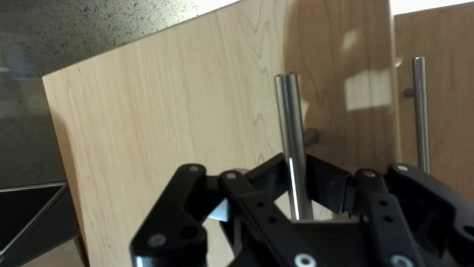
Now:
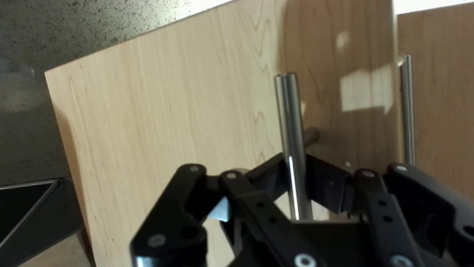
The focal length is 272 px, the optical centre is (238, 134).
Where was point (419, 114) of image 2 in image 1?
[436, 121]
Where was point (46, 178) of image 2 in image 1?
[57, 180]
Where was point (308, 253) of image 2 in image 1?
on the gripper
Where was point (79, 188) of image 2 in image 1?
[76, 194]
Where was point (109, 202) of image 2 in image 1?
[104, 209]
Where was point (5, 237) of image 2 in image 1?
[13, 238]
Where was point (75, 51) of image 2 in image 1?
[86, 56]
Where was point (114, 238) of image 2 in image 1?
[110, 246]
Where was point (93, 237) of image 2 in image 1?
[89, 243]
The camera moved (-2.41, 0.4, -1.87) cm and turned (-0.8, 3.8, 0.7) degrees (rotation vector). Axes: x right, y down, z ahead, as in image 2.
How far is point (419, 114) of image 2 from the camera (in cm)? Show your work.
Same point in image 1: (436, 121)
Lens distortion: small
Corrected for the turn = (436, 121) rotated by (0.8, -3.8, -0.7) degrees = (410, 116)
Parallax in x = 410 − 419 = -9 px, too small to triangulate
Depth by eye ≈ 35.6 cm
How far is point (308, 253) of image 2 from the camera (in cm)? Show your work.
Same point in image 1: it moves with the camera, so can't triangulate
Depth by eye ≈ 7.1 cm
